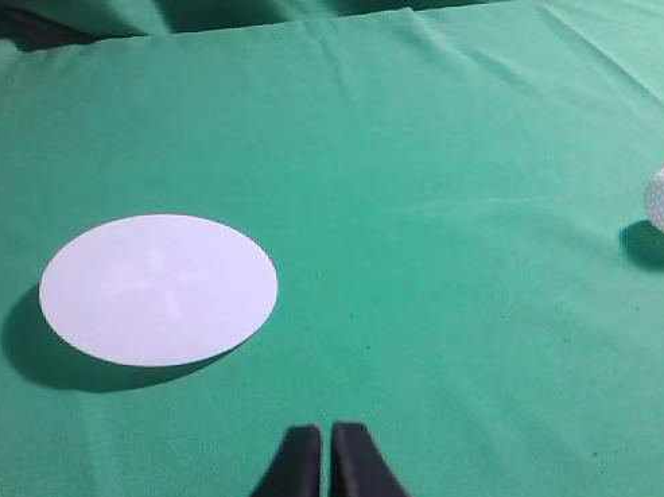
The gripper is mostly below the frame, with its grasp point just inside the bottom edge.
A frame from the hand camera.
### Must the end effector translate rightward to align with the flat round white plate at [159, 290]? Reply YES or NO.
NO

### How far is the flat round white plate at [159, 290] from me, looking through this camera? In millimeters, please. Digits only.
343

